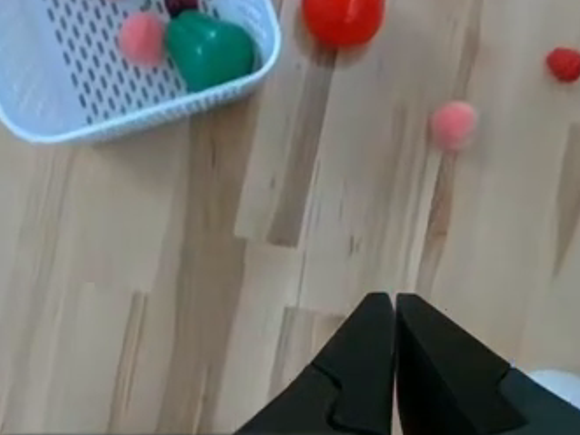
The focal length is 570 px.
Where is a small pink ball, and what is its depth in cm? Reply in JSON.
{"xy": [142, 28], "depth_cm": 34.3}
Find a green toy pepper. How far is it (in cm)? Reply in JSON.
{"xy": [212, 49], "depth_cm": 34.1}
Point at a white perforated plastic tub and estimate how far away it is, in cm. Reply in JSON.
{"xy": [72, 95], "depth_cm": 36.2}
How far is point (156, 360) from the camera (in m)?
0.37
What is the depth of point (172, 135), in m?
0.38
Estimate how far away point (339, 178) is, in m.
0.40
